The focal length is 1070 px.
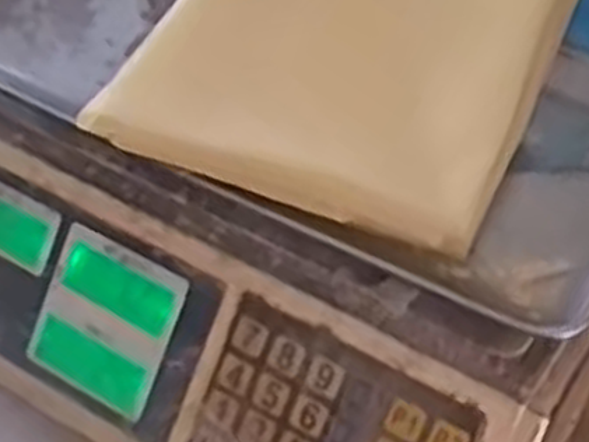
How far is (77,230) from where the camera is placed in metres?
0.462

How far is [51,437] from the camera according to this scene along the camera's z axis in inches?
18.77

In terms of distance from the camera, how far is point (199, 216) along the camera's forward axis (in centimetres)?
44.0

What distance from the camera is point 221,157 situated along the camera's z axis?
400mm

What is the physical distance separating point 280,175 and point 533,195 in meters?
0.097

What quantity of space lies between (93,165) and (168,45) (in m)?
0.066

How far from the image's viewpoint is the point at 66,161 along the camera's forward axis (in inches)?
18.64

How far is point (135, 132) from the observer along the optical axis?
404 millimetres

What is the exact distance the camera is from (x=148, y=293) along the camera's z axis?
44.3 cm

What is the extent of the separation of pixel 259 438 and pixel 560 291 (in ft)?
0.423

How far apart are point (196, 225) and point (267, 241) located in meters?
0.032

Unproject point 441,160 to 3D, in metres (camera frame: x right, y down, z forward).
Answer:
(0.054, -0.022, 0.386)

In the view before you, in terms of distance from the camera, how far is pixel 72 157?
471 millimetres

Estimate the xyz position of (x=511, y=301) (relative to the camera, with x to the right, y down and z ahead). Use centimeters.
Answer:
(7.6, 2.8, 36.8)

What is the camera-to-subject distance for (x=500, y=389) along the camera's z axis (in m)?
0.374

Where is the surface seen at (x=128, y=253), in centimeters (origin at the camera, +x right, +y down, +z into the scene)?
(-6.9, 1.4, 45.4)
